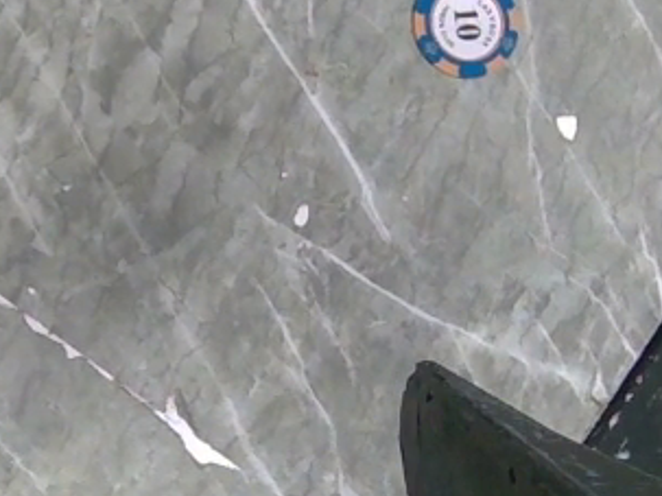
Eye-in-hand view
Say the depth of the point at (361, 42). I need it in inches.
13.6 inches.
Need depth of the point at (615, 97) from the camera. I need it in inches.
14.7 inches.
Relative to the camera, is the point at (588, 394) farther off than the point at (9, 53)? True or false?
True.
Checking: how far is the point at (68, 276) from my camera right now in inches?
12.2 inches.
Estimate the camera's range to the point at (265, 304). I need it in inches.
13.0 inches.
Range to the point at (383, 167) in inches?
13.6 inches.
